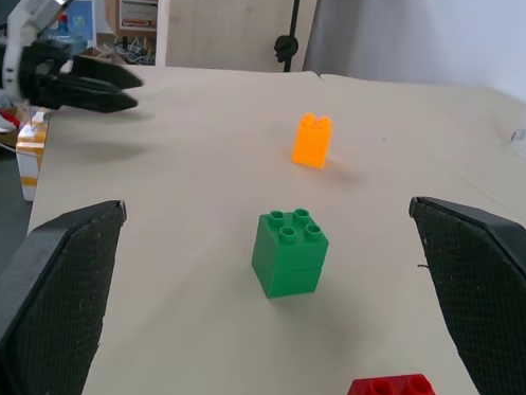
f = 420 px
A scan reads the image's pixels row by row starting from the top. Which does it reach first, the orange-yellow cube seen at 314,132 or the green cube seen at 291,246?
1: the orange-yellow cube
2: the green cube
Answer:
1
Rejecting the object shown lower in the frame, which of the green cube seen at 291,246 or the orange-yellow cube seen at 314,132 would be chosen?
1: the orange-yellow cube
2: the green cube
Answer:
1
